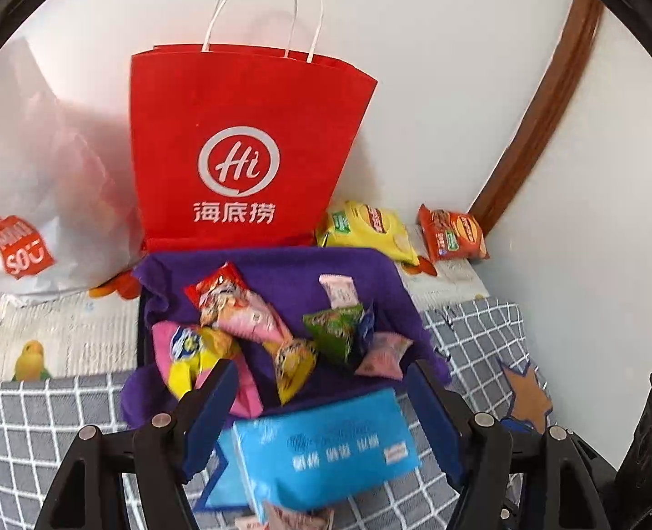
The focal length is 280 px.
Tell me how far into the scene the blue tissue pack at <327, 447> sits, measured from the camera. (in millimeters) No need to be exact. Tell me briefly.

The depth is 192mm.

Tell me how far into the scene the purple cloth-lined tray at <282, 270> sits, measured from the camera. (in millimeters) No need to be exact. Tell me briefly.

The depth is 377mm.

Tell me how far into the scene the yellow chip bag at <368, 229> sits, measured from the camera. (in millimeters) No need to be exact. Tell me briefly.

The depth is 446mm.

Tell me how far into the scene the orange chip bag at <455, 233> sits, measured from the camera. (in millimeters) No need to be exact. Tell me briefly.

The depth is 544mm.

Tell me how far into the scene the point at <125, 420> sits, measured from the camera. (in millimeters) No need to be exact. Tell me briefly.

The depth is 188mm.

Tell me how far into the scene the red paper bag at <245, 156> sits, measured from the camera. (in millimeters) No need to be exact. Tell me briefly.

The depth is 261mm.

